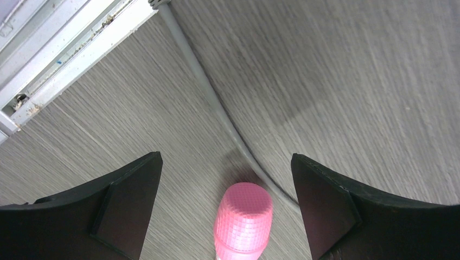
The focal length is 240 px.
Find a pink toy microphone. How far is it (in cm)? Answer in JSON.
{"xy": [244, 212], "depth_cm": 15.9}
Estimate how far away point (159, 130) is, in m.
0.178
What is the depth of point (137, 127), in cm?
17.7
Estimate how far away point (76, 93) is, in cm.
16.7
